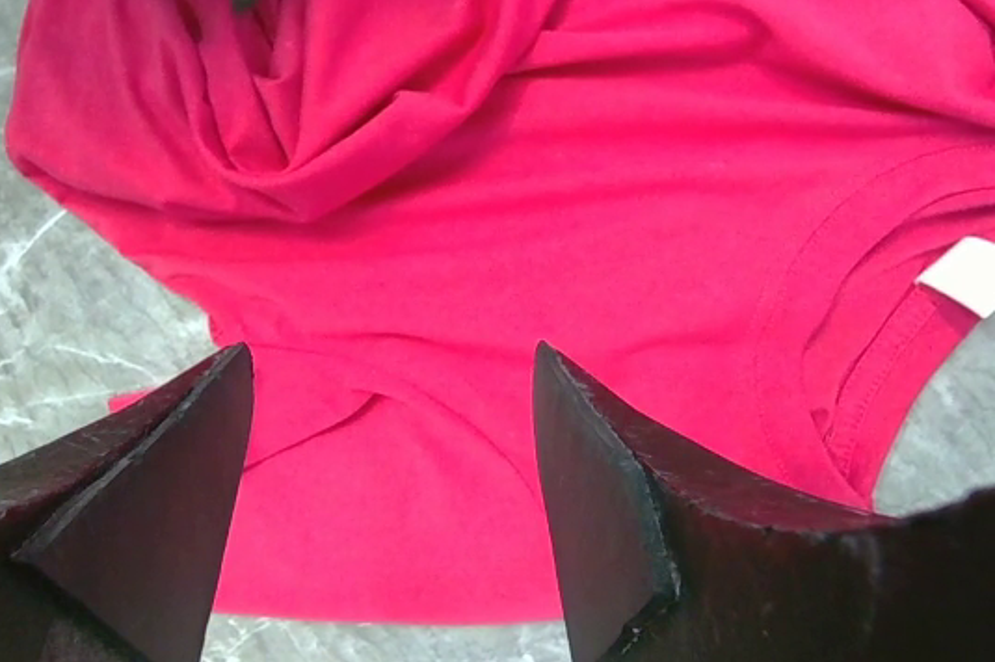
Along where the gripper points, the separation between its tips and the red cloth seen at (636, 101) is 0.170 m.
The lateral offset of the red cloth seen at (636, 101) from the gripper fingertips is 0.097 m right.
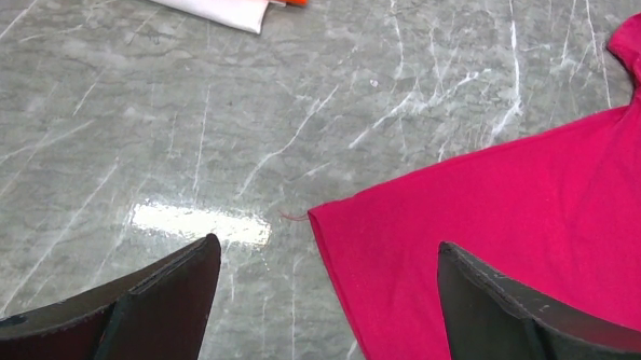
Along where the gripper points, the separation between its tips and the red cloth seen at (576, 208) is 0.169 m.
The lateral offset of the red cloth seen at (576, 208) from the gripper fingertips is 0.225 m right.
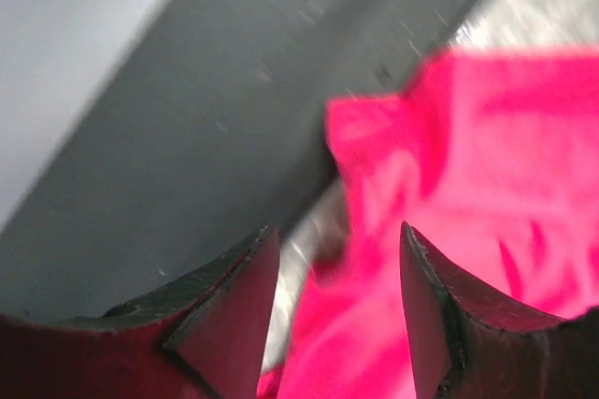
Along where the gripper points, the separation between its tips and the red cloth seen at (541, 168) is 0.084 m.
The lateral offset of the red cloth seen at (541, 168) from the gripper fingertips is 0.115 m right.
